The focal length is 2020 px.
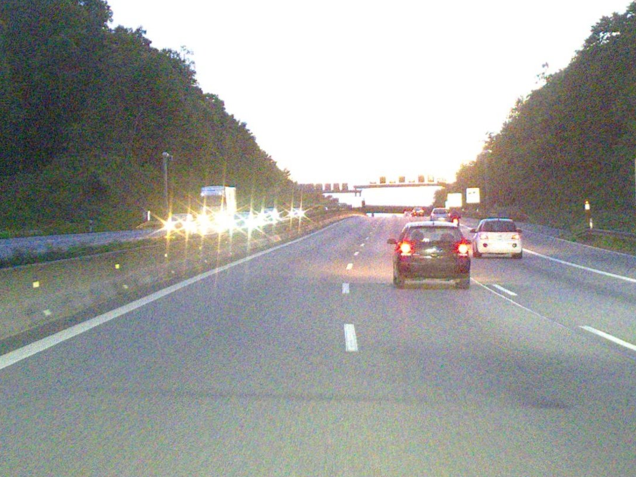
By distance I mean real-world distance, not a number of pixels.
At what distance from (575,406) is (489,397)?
3.28 feet

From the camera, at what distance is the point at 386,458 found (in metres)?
13.0

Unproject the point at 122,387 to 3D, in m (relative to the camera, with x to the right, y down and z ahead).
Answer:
(-1.74, 1.32, 18.10)

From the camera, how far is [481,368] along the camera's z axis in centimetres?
2089

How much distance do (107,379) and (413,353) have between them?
4.95 m

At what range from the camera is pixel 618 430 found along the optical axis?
14.9 m

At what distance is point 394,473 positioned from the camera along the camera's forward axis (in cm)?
1221

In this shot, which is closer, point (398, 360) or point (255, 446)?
point (255, 446)

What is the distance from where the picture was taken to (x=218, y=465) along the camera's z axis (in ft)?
41.1

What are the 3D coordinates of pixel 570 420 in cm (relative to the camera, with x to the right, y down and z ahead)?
(195, 140, 1554)

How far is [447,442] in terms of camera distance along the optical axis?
45.7ft

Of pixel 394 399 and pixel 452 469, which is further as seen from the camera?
pixel 394 399

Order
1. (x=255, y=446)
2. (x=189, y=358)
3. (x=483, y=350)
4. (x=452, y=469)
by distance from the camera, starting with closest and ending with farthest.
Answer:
(x=452, y=469) → (x=255, y=446) → (x=189, y=358) → (x=483, y=350)

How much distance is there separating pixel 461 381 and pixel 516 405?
92.3 inches

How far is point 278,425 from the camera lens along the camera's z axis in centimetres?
1500

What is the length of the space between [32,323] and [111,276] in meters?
9.62

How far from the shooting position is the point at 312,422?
15.1 metres

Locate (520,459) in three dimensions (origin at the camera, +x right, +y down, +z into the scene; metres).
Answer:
(1.31, 1.42, 13.02)

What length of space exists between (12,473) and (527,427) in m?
4.50

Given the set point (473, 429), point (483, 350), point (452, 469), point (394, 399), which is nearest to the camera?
point (452, 469)

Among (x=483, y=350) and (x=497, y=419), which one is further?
(x=483, y=350)

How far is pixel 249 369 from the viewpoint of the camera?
66.0 feet

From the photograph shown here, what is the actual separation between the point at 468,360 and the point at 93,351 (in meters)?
4.24
